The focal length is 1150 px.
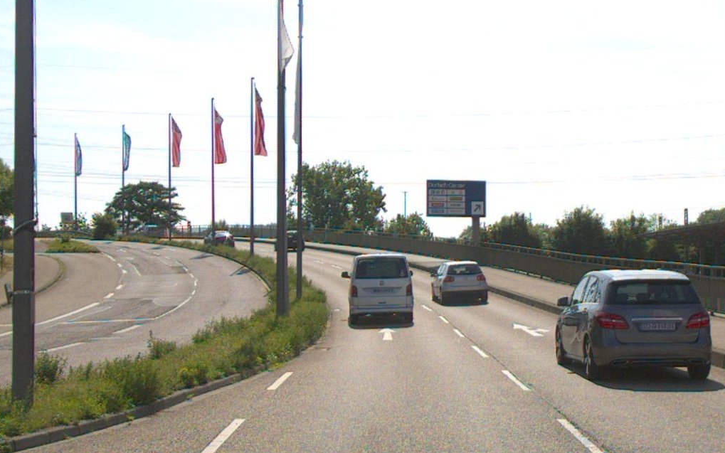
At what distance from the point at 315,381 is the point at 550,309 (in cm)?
1890

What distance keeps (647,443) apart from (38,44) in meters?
7.10

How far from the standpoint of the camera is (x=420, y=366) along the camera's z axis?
16.9m

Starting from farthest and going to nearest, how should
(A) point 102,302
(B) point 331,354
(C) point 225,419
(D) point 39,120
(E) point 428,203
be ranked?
1. (E) point 428,203
2. (A) point 102,302
3. (B) point 331,354
4. (D) point 39,120
5. (C) point 225,419

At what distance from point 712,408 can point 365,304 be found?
20734mm

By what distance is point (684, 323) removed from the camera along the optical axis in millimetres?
15262

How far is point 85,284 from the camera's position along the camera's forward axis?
54.0 m

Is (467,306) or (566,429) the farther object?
(467,306)

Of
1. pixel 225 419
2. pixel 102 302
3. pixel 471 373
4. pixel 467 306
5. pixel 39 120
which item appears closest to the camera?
pixel 225 419

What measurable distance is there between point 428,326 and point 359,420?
641 inches

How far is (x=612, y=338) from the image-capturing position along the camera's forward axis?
50.6 ft

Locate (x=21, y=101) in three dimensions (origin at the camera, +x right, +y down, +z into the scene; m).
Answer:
(-3.43, -1.19, 11.85)

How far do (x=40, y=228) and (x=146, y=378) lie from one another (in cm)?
204

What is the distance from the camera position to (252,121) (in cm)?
7567

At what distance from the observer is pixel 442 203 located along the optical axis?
65757 millimetres

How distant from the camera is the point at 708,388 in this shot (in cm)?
1373

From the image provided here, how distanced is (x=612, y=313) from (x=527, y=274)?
33247 millimetres

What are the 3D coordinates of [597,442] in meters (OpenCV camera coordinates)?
(2.04, 1.79, 9.81)

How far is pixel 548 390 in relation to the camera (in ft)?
45.1

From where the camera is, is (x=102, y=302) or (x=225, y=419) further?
(x=102, y=302)

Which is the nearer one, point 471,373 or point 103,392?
point 103,392

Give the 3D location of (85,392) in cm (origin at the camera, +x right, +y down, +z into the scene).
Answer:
(-281, 162, 1182)

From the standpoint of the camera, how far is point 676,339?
1512 cm
